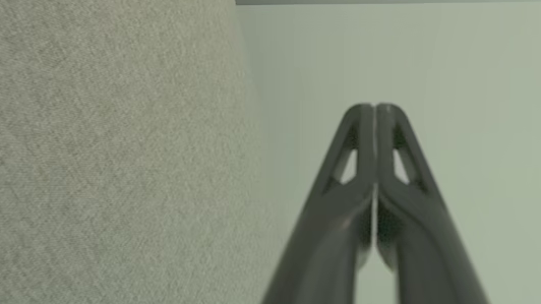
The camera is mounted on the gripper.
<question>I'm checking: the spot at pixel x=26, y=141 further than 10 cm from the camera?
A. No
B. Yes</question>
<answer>B. Yes</answer>
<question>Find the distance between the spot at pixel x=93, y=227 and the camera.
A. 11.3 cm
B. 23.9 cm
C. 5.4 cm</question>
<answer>B. 23.9 cm</answer>
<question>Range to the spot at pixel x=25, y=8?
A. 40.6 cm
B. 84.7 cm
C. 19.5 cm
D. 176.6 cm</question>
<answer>C. 19.5 cm</answer>
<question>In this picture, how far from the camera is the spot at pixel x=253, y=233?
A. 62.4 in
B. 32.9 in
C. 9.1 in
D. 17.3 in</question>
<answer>D. 17.3 in</answer>
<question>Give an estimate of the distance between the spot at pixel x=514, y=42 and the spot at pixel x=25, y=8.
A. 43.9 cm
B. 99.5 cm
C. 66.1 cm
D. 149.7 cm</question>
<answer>C. 66.1 cm</answer>
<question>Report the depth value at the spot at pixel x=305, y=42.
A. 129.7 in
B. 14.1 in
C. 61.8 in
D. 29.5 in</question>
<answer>D. 29.5 in</answer>
